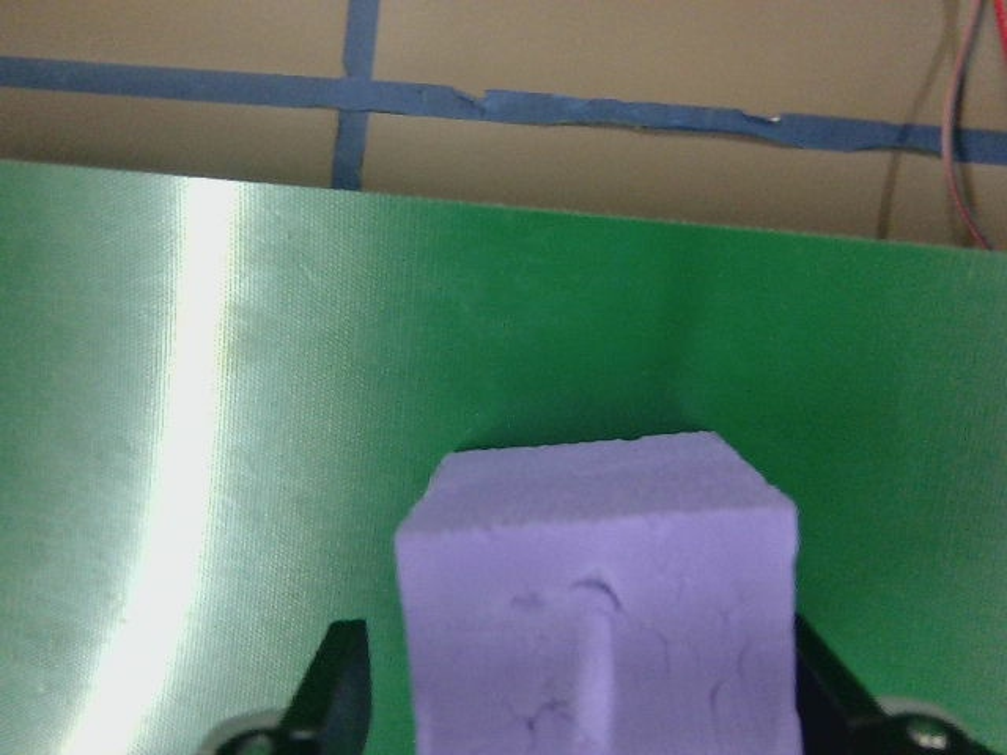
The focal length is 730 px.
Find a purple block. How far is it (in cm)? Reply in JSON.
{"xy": [598, 614], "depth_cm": 12.3}
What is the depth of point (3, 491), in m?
0.18
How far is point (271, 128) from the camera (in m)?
0.23
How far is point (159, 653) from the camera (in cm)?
18.1
